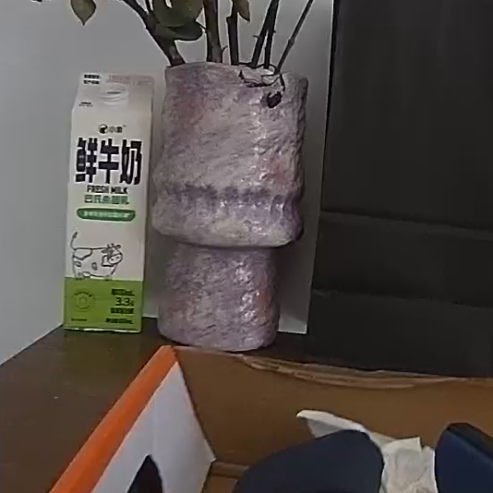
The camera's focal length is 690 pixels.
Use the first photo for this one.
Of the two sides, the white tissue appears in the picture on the right.
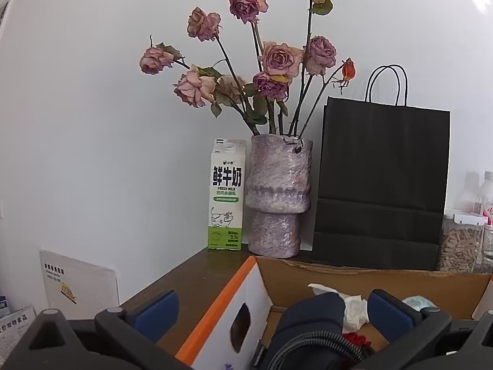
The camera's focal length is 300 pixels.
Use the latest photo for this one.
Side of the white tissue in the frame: right.
